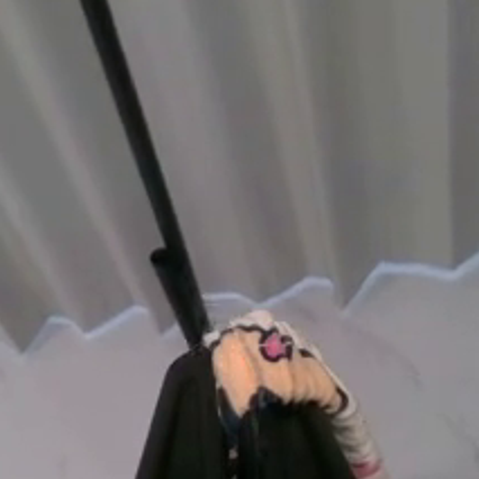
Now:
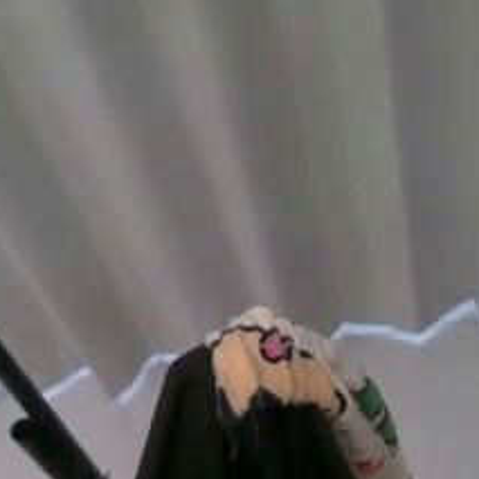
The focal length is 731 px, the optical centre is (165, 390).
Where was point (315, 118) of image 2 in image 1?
[375, 52]
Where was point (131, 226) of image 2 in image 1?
[196, 157]
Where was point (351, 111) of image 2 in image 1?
[408, 45]
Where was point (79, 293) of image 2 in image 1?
[140, 226]
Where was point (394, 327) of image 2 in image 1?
[429, 265]
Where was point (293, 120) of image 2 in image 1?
[354, 54]
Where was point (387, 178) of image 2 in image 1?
[436, 111]
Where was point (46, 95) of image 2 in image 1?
[134, 23]
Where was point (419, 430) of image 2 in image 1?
[455, 354]
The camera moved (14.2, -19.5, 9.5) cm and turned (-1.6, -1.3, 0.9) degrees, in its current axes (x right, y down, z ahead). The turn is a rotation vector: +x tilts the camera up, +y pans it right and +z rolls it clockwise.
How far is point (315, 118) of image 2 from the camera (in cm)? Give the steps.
Same point in image 1: (375, 52)
Lens distortion: small
With the camera's turn undone = (375, 52) rotated by (1.6, 1.3, -0.9) degrees = (390, 21)
Disparity in y = 21 - 118 = -97 px
Pixels from centre = 21 - 390 = -369 px
Depth = (focal length * move down - pixels from centre * move ahead) / disparity = (731 * (-19.5) - (-369) * 9.5) / (-97) = (-14254.5 - (-3505.5)) / (-97) = -10749 / (-97) = 110.8 cm
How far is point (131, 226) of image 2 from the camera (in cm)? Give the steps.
Same point in image 1: (196, 157)
Lens distortion: small
With the camera's turn undone = (196, 157) rotated by (1.6, 1.3, -0.9) degrees = (209, 133)
Disparity in y = 133 - 226 = -93 px
Pixels from centre = 133 - 390 = -257 px
Depth = (focal length * move down - pixels from centre * move ahead) / disparity = (731 * (-19.5) - (-257) * 9.5) / (-93) = (-14254.5 - (-2441.5)) / (-93) = -11813 / (-93) = 127.0 cm
